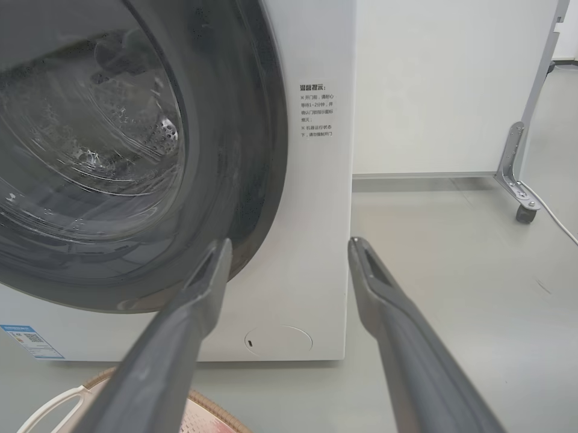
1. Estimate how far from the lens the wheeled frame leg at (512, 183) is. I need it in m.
approximately 0.839 metres
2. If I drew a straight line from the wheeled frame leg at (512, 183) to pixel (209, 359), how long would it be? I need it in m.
approximately 0.928 metres
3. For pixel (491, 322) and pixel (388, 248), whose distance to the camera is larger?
pixel (388, 248)
